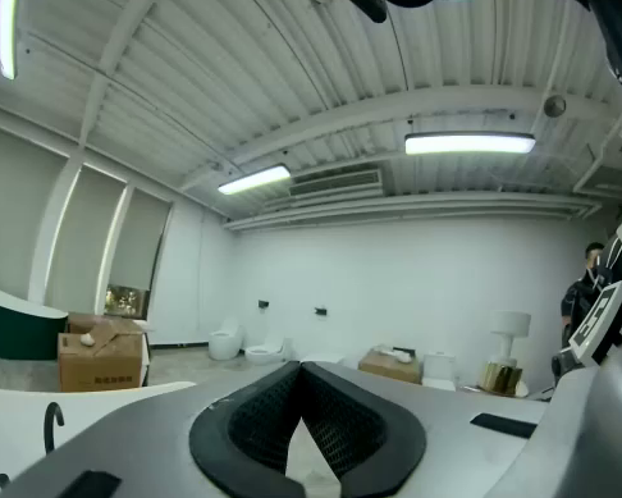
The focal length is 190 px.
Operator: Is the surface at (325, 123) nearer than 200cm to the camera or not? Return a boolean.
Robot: true
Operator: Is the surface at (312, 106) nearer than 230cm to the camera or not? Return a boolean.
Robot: true
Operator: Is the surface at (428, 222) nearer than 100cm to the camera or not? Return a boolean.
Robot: false
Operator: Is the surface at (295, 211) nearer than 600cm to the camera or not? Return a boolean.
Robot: true
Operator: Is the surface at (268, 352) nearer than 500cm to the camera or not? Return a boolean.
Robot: true
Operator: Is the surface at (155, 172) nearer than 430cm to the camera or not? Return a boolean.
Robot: true
